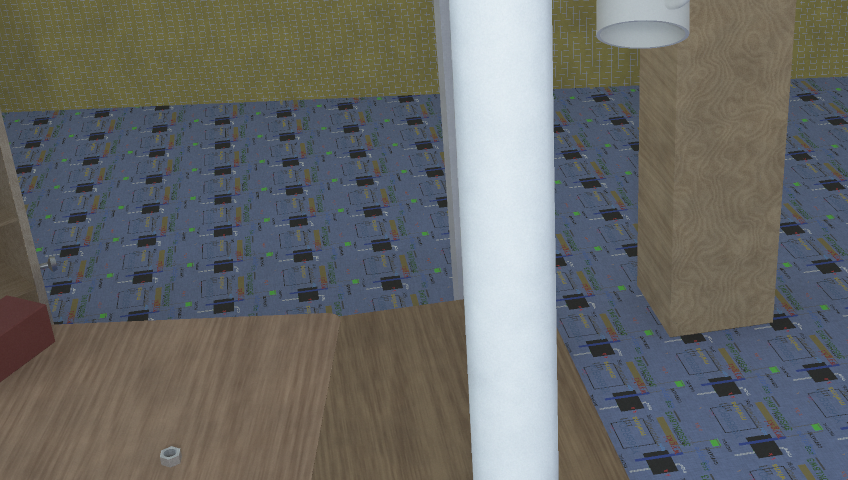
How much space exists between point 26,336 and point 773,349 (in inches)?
65.67

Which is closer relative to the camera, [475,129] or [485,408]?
[475,129]

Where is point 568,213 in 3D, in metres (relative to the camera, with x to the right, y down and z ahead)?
(0.361, -0.066, 3.032)

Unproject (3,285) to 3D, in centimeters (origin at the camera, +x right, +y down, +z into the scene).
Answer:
(-88.3, 9.6, 254.9)

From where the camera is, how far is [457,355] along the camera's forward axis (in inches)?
44.92

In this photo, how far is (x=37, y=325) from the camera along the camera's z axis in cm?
118.6

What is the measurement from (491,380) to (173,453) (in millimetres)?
575

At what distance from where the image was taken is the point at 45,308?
1.192m

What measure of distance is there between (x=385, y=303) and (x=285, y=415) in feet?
5.350

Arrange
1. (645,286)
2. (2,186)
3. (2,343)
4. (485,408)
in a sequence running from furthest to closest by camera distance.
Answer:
1. (645,286)
2. (2,186)
3. (2,343)
4. (485,408)

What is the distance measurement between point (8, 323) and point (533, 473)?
76.5 cm

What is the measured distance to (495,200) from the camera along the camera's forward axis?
48.5 cm

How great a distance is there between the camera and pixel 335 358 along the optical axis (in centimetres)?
115.1

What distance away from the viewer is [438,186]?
3226mm

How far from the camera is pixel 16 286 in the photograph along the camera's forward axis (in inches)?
100.03

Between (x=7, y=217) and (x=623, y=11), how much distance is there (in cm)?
182.7

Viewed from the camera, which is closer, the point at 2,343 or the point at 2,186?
the point at 2,343

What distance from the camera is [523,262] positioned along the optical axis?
1.629 feet

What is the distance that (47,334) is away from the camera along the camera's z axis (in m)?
1.200

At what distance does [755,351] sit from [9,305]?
64.83 inches

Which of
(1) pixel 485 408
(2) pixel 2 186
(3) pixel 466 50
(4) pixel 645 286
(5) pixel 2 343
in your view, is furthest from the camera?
(4) pixel 645 286

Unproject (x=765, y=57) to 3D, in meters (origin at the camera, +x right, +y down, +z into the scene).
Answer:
(0.631, -0.337, 2.241)
